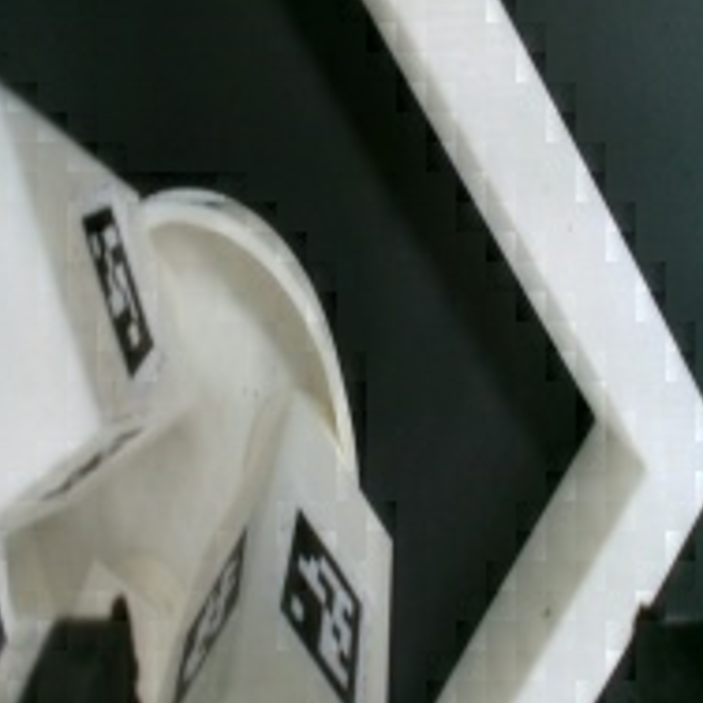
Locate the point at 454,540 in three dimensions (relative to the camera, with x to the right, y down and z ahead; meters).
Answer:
(0.036, 0.037, 0.206)

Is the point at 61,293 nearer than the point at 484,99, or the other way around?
the point at 61,293

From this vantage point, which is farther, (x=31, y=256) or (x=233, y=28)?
(x=233, y=28)

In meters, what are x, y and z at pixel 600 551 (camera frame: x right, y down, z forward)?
(0.074, 0.034, 0.179)

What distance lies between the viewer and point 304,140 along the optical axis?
183 mm

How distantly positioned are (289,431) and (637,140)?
13.3 cm

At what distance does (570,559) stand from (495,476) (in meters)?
0.029

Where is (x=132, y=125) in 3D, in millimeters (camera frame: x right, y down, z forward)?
(-66, -38, 177)

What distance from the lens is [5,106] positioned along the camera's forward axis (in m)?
0.094

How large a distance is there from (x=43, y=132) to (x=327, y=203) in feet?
0.309

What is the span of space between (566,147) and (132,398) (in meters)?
0.117

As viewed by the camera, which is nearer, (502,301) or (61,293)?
(61,293)

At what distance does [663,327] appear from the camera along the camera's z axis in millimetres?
172

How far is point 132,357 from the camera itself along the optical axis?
0.120 meters

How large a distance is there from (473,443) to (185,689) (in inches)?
4.59

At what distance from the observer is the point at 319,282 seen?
190 millimetres

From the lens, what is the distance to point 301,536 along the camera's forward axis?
0.414 ft

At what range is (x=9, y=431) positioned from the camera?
0.312 ft

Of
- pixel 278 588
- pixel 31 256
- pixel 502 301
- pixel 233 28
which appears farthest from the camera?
pixel 502 301

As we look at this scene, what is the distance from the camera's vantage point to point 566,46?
7.51 inches

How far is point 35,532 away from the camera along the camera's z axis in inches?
6.93

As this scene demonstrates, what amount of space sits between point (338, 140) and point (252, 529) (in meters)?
0.086

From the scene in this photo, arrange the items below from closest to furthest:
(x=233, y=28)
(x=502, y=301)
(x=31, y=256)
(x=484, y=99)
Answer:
(x=31, y=256) < (x=484, y=99) < (x=233, y=28) < (x=502, y=301)
